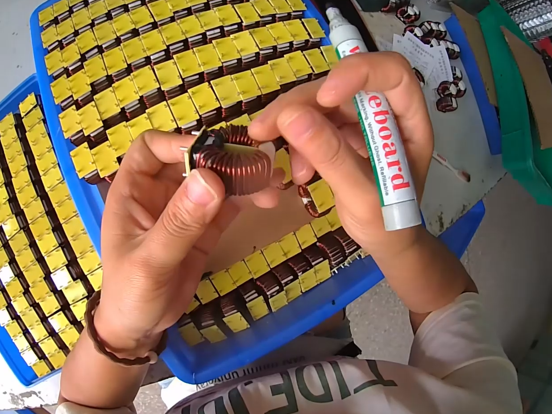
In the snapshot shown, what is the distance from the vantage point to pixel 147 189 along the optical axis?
0.129 m

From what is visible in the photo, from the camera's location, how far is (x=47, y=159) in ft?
0.656

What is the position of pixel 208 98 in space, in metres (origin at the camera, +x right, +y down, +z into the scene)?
(-0.053, -0.087, 0.204)

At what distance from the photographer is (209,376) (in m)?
0.205

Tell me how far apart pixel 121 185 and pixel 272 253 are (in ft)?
0.559

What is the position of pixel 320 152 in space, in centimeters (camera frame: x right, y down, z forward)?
(1.8, -2.2, 11.2)

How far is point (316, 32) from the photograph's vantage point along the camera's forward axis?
235 millimetres

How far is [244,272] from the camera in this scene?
259mm

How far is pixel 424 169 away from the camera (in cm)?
12.5

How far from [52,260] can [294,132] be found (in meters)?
0.259

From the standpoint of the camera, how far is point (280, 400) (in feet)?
0.637

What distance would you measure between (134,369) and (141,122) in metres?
0.197

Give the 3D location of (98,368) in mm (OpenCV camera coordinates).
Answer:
(-133, 126, 154)

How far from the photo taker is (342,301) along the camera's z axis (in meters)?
0.242

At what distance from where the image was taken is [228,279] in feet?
0.836

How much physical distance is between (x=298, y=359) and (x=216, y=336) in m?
0.160

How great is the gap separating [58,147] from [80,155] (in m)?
0.029

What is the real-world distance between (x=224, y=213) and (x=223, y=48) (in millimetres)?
150
